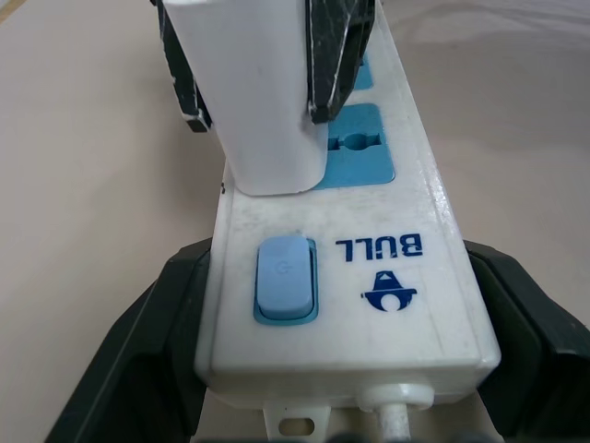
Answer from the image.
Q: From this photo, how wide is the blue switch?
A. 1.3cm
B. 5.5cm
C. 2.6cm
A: A.
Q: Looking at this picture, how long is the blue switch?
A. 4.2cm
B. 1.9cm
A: B.
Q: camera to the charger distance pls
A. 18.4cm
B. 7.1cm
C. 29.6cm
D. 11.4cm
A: B.
